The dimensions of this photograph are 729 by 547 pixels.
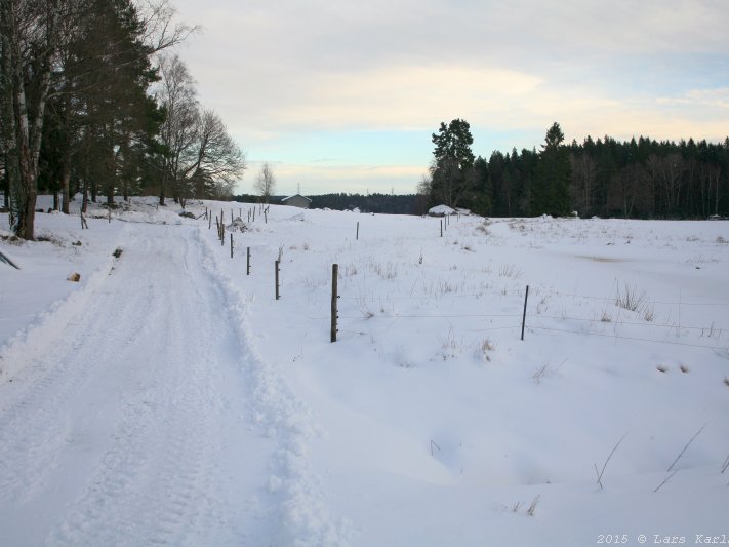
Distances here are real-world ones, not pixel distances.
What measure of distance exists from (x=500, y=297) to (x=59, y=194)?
1950 inches

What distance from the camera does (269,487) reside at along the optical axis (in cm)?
417

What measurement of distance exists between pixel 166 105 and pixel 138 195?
40.2 feet

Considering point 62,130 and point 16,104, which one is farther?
point 62,130

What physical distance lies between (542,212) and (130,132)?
5452 centimetres

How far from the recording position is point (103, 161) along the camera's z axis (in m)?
31.9

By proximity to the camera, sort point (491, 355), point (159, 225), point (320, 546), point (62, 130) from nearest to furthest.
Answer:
point (320, 546) < point (491, 355) < point (62, 130) < point (159, 225)

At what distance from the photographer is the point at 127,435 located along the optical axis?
4.96 meters

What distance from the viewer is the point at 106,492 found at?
399 centimetres

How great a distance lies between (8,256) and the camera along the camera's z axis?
1263cm

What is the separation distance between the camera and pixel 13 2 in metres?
14.7

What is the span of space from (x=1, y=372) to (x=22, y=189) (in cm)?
1401

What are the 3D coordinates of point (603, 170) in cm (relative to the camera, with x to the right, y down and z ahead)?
(3971, -1706, 7601)

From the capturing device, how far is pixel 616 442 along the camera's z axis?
18.0 ft

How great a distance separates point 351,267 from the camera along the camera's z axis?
14.7 m

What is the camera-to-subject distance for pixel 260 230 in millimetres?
33252

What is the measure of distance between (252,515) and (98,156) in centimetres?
3431

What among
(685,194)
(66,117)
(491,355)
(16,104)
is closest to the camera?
(491,355)

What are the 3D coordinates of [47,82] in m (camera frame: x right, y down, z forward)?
(-11.85, -7.13, 16.92)

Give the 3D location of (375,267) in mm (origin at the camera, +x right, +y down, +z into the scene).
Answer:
(347, -193, 14128)

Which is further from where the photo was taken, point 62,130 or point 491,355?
point 62,130

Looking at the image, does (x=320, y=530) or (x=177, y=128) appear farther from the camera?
(x=177, y=128)

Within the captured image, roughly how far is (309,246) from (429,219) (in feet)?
92.3
